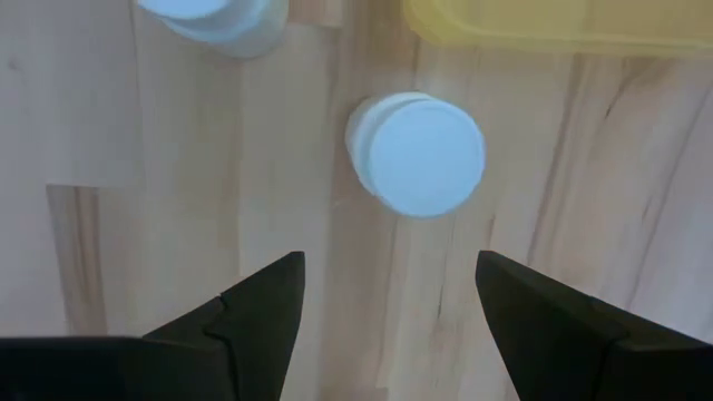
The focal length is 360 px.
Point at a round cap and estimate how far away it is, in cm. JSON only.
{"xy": [427, 150], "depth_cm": 10.4}
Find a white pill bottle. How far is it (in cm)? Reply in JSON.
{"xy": [238, 26], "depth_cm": 10.7}
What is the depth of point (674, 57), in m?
0.175
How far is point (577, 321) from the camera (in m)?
0.064
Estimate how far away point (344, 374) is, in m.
0.208
